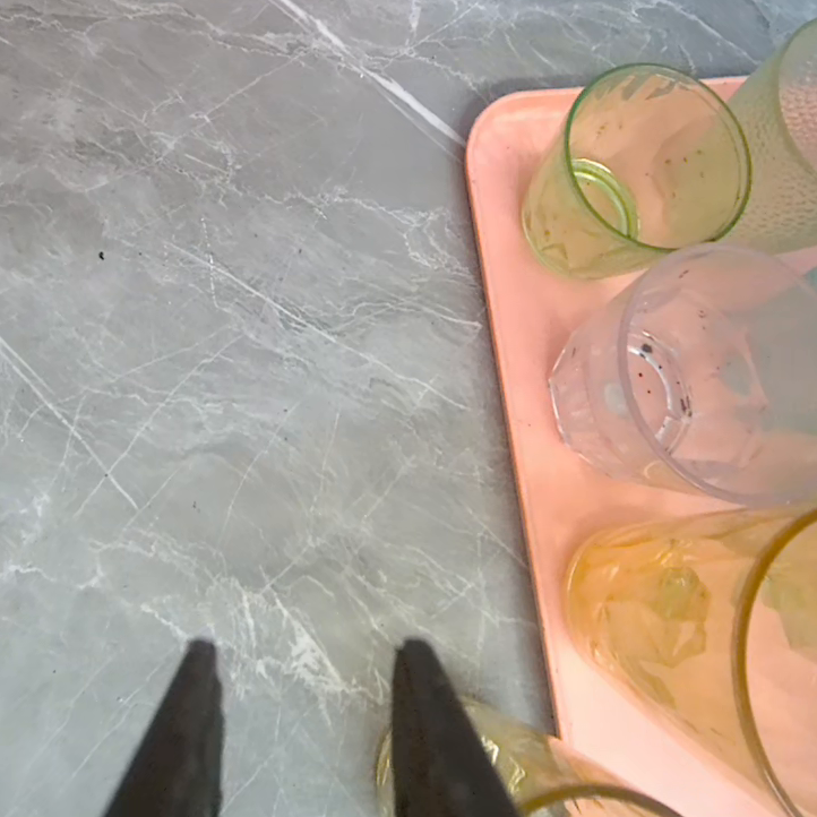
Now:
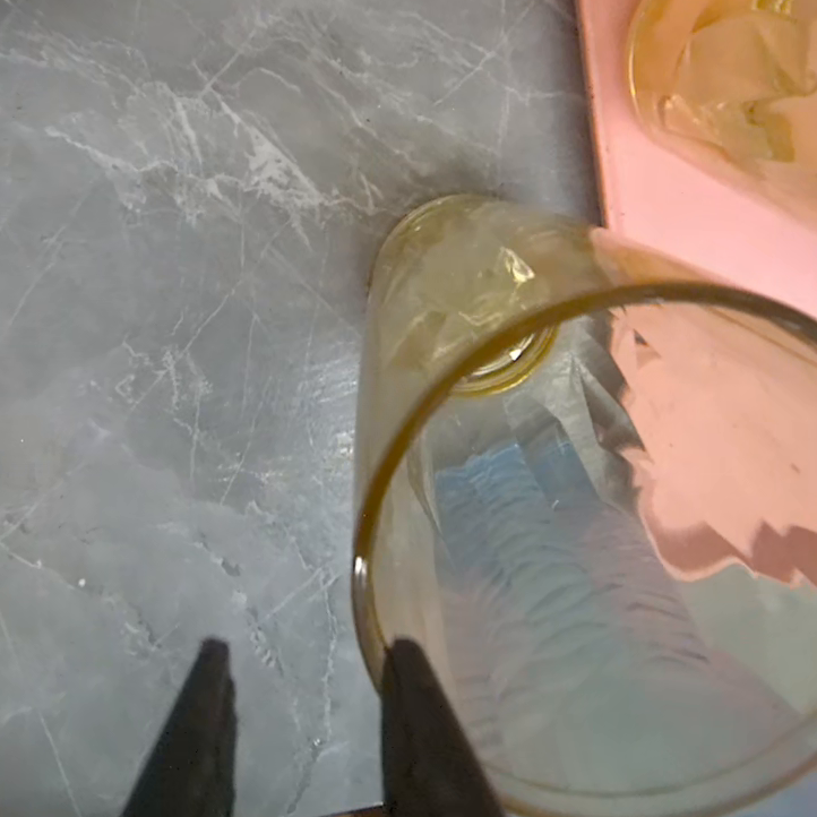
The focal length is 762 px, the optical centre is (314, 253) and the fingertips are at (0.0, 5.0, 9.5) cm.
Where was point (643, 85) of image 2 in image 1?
[577, 624]
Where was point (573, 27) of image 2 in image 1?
[527, 571]
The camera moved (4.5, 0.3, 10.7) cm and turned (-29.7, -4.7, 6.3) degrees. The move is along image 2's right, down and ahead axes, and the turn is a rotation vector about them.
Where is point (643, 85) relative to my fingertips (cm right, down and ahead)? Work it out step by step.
Match in image 1: (577, 624)
Lens distortion: small, but non-square pixels can throw off triangulation
Depth: about 21.3 cm
Right of the camera: about 9.2 cm
Down from the camera: about -4.4 cm
From the fingertips = (right, down, depth) - fingertips = (9.2, -4.4, 21.3) - (0.0, 5.0, 9.5) = (9.2, -9.4, 11.8) cm
Would the fingertips close on that exact spot? no
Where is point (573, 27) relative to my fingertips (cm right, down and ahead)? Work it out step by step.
Match in image 1: (527, 571)
Lens distortion: small, but non-square pixels can throw off triangulation
Depth: about 22.6 cm
Right of the camera: about 7.7 cm
Down from the camera: about -6.3 cm
From the fingertips = (right, down, depth) - fingertips = (7.7, -6.3, 22.6) - (0.0, 5.0, 9.5) = (7.7, -11.3, 13.1) cm
Would the fingertips close on that exact spot? no
